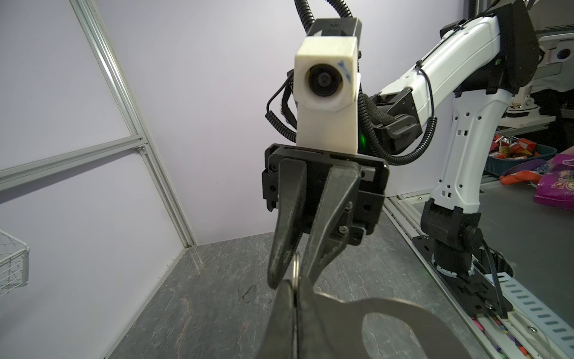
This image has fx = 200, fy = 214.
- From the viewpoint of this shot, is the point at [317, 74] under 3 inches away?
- no
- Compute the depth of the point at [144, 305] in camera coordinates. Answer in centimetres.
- Its depth is about 53.8 centimetres.
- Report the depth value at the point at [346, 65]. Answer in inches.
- I'd say 4.0 inches.
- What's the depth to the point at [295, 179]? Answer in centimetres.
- It's about 14.3 centimetres away.
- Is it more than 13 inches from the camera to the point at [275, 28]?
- yes
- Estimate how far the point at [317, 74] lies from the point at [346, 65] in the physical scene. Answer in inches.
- Roughly 0.7 inches.
